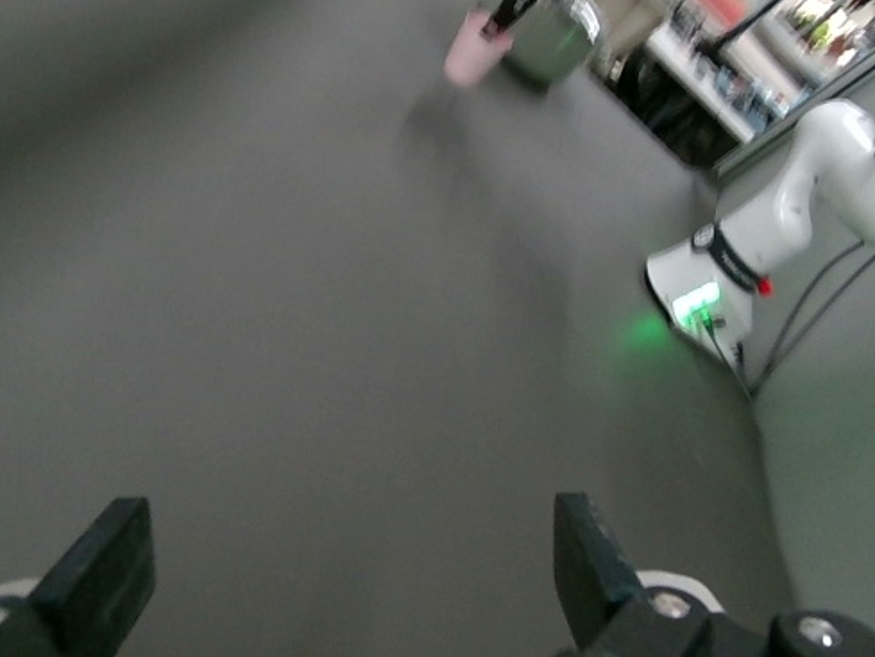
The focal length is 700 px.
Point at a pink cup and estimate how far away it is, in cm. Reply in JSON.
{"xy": [475, 54], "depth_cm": 106.1}
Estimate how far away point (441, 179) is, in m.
0.927
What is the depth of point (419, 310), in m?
0.741
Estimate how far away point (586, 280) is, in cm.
102.5
